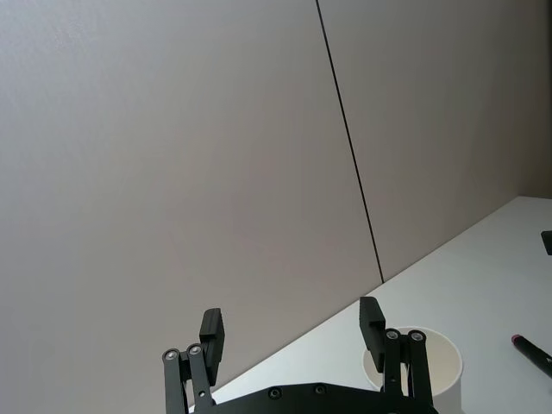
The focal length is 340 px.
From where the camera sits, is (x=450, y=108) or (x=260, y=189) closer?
(x=260, y=189)

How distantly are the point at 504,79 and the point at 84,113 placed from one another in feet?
2.558

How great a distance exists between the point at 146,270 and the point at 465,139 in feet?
2.080

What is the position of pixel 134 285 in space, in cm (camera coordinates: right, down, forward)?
(-18.2, 10.6, 43.1)

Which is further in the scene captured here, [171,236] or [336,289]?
[336,289]

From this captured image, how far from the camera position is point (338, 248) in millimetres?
574

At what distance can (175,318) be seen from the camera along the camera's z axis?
46.3 cm

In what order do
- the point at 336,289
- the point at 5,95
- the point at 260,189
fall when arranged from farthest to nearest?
1. the point at 336,289
2. the point at 260,189
3. the point at 5,95

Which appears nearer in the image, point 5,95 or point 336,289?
point 5,95

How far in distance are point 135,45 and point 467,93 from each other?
60.1 cm

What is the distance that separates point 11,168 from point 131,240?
0.145 m

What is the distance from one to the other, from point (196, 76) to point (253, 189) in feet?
0.548

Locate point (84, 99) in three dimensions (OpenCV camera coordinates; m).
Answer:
(-0.215, -0.115, 0.377)

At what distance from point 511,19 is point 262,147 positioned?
23.90 inches

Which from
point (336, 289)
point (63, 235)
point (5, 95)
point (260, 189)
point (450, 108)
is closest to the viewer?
point (5, 95)

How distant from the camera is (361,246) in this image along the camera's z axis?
596 mm

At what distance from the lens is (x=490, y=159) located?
72.3 cm

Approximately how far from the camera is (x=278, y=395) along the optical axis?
4.83 inches

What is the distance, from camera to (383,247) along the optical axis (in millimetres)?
620

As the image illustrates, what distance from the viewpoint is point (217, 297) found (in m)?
0.487

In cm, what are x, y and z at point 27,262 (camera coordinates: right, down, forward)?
(-27.8, 6.7, 37.3)

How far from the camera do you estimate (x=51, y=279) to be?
1.269ft

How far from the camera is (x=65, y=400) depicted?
1.349 feet
